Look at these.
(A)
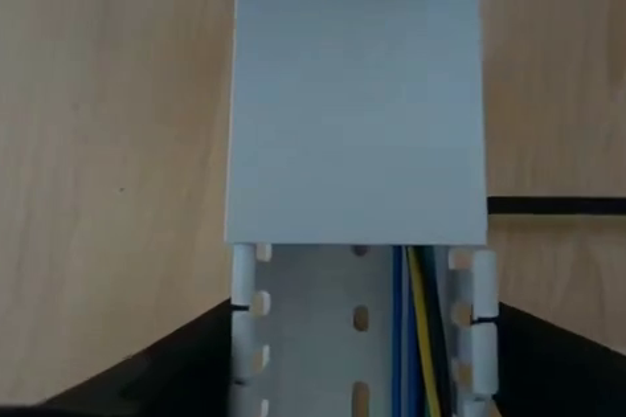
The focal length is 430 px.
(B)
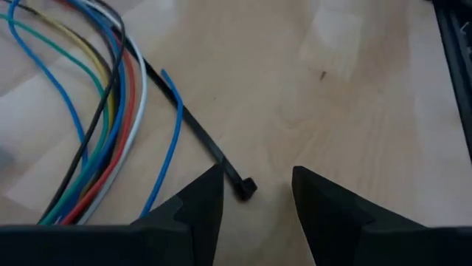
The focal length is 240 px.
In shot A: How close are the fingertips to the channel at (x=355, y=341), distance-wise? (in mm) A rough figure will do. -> 9
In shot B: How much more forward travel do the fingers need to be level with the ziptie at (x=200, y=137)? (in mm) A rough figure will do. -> 11
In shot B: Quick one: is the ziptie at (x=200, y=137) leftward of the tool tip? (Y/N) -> Y.
